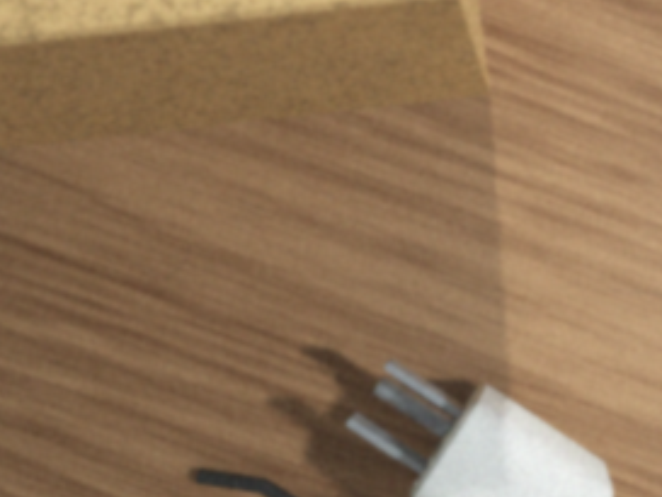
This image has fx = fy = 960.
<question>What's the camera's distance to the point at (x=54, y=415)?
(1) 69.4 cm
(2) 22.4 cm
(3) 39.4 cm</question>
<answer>2</answer>
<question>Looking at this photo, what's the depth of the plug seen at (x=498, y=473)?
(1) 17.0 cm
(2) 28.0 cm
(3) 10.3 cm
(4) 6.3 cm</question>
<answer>1</answer>
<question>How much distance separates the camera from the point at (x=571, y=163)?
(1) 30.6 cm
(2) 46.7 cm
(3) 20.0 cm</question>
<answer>3</answer>
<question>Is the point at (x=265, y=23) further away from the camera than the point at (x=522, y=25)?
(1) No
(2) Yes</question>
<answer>1</answer>
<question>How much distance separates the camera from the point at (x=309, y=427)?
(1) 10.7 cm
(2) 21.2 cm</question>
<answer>2</answer>
